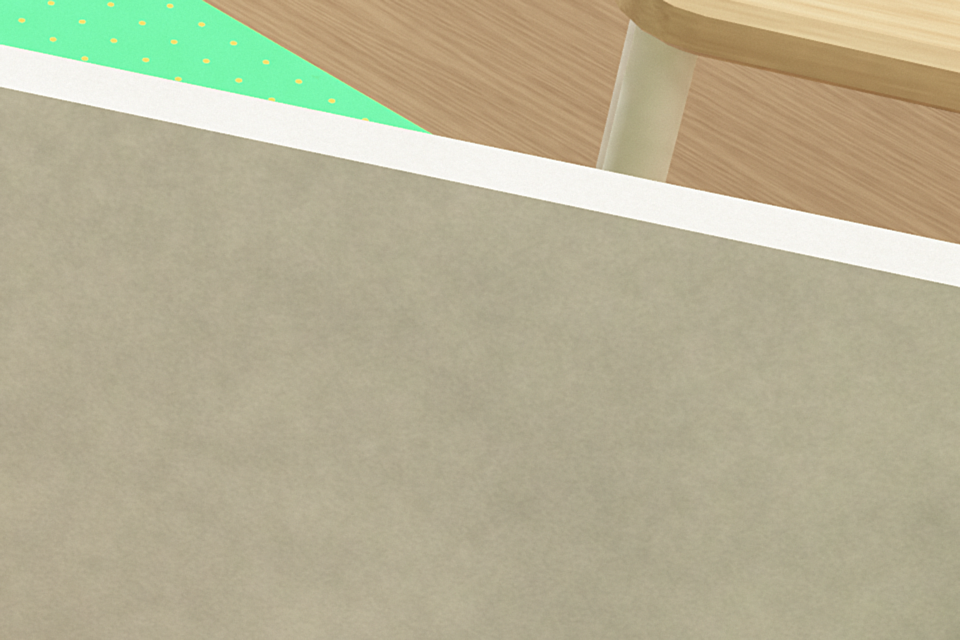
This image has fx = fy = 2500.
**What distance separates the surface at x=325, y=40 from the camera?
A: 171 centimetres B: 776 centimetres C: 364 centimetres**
A

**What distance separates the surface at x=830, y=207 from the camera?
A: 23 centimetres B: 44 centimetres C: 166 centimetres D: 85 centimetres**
C

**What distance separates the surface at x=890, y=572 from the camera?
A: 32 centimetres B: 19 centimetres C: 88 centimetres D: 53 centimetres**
A

